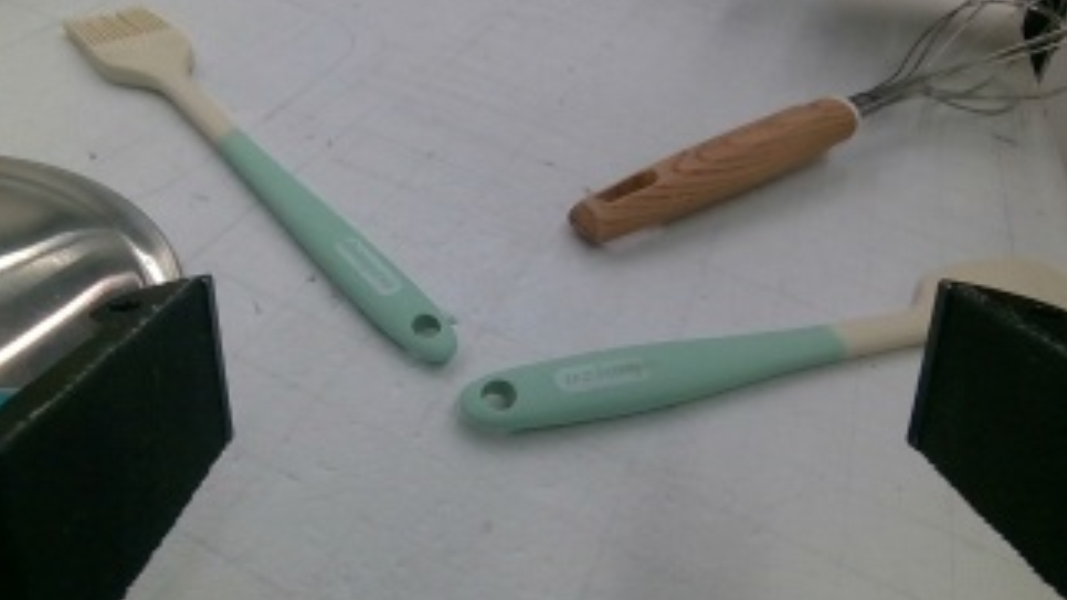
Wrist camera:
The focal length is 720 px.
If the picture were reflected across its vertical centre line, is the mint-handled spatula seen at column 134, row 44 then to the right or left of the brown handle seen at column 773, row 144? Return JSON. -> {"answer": "right"}
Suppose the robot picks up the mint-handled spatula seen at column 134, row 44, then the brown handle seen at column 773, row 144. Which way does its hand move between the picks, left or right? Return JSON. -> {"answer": "right"}
